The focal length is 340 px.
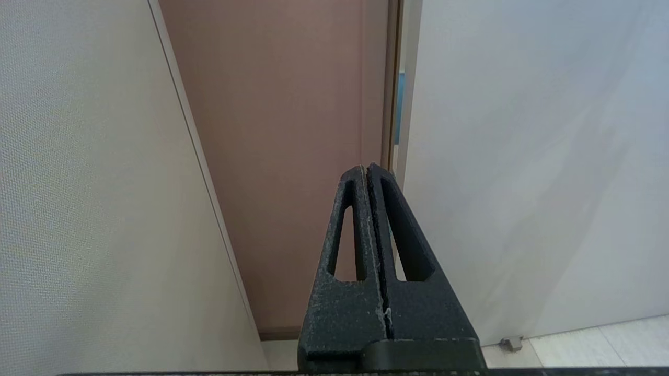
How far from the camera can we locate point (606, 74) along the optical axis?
44.0 centimetres

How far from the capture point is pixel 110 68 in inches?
11.13

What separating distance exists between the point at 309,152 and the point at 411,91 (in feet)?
0.725

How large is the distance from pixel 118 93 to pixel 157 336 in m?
0.230

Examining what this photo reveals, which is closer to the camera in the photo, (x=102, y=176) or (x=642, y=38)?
(x=102, y=176)

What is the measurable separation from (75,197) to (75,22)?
12.9 centimetres

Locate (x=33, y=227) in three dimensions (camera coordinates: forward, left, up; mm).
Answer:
(201, 179, -22)

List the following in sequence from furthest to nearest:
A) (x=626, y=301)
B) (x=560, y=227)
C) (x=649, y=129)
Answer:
1. (x=626, y=301)
2. (x=560, y=227)
3. (x=649, y=129)

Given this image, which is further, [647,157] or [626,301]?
[626,301]

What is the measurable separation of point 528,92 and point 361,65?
23.6cm

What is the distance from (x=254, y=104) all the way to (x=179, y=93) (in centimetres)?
14.2

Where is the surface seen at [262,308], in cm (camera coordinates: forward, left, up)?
(83.3, 17.5, -28.9)

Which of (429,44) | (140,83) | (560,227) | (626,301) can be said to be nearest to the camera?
(140,83)

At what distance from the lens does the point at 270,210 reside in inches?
26.03

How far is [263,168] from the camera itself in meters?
0.607

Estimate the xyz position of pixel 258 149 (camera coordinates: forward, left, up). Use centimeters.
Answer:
(58.5, 13.0, 7.4)

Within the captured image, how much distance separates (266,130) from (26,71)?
14.65 inches

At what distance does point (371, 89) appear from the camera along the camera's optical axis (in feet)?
1.740

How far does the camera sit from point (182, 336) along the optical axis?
0.380 meters

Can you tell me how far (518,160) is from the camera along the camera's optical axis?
0.507 metres

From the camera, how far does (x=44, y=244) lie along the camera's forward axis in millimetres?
207

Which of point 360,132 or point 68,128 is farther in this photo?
point 360,132

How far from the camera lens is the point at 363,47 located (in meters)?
0.501
